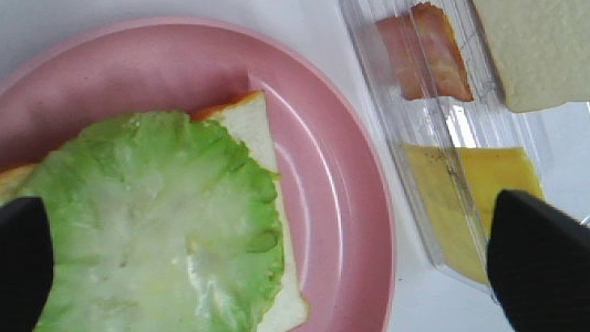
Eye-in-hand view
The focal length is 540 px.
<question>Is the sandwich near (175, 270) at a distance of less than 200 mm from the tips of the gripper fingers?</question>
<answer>Yes.</answer>
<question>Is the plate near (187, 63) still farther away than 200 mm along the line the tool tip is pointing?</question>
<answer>No.</answer>
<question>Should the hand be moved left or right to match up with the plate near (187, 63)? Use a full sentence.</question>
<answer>With the gripper as reference, the plate near (187, 63) sits to the left.</answer>
